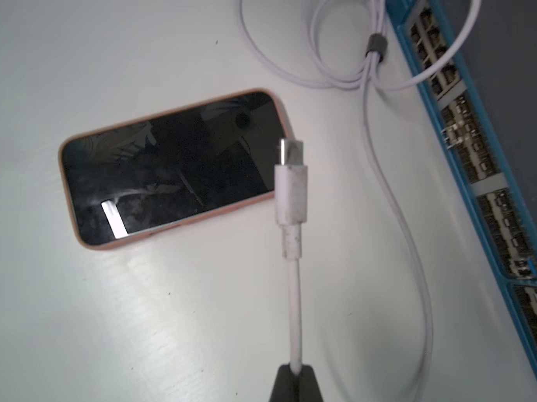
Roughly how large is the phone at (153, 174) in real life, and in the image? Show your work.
True size ≈ 14.3 cm
Opposite edges: (67, 198), (279, 140)
Size in pixels = sqrt((279 - 67)^2 + (198 - 140)^2) = 220 px
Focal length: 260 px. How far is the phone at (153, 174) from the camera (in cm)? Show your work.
Distance from the camera = focal length * true size / size in pixels = 260 * 14.3 / 220 = 16.9 cm
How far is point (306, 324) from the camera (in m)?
0.185
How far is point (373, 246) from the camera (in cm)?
19.6
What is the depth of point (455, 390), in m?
0.191
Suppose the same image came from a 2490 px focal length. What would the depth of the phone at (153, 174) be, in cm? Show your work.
Distance from the camera = focal length * true size / size in pixels = 2490 * 14.3 / 220 = 161.8 cm
